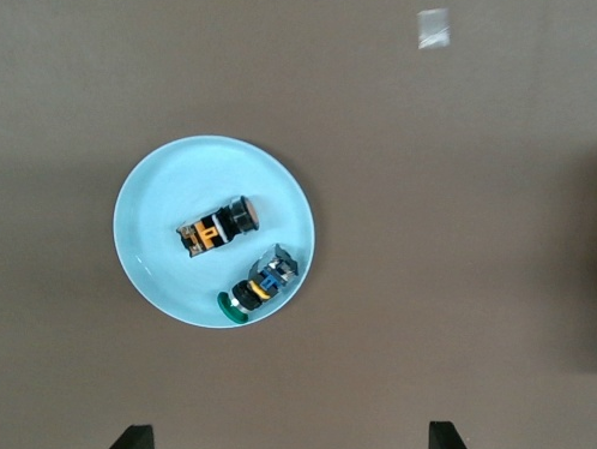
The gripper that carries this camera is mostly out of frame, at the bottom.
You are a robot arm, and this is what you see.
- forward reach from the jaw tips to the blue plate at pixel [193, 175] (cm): 27.5
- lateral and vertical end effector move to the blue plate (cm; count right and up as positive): (-11.1, 11.3)
